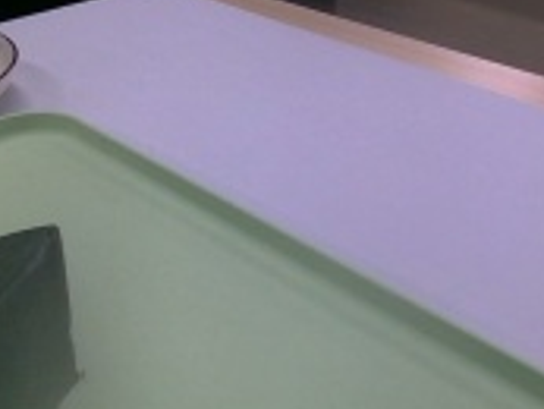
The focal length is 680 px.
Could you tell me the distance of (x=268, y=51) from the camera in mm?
523

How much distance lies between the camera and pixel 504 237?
318 millimetres

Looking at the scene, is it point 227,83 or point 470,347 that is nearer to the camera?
point 470,347

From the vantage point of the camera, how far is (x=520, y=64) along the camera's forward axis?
1.529 m

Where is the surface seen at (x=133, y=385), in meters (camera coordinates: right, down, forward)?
(-0.049, 0.065, 0.248)

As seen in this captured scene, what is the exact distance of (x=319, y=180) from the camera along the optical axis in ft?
1.197

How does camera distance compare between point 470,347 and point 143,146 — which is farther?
point 143,146

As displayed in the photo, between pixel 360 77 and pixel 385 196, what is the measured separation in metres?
0.157

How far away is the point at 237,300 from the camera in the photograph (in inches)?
11.19

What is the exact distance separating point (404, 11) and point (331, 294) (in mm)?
1530

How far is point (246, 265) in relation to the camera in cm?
30.2

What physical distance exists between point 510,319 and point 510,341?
0.045ft

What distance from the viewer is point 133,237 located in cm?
32.3

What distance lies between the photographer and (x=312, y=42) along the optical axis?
1.768ft

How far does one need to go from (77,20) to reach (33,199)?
28.6 cm

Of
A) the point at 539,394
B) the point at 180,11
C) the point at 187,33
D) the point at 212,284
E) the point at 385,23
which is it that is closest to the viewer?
the point at 539,394

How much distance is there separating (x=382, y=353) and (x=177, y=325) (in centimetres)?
8.1

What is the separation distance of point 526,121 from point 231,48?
9.08 inches

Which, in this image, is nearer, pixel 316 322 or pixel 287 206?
pixel 316 322

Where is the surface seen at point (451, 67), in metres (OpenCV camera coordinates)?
(0.146, -0.111, 0.544)

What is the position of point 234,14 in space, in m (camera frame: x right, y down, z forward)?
(-0.031, -0.166, 0.601)

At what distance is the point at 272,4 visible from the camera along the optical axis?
70.0 centimetres

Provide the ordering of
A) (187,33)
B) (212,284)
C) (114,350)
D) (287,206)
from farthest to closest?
(187,33), (287,206), (212,284), (114,350)
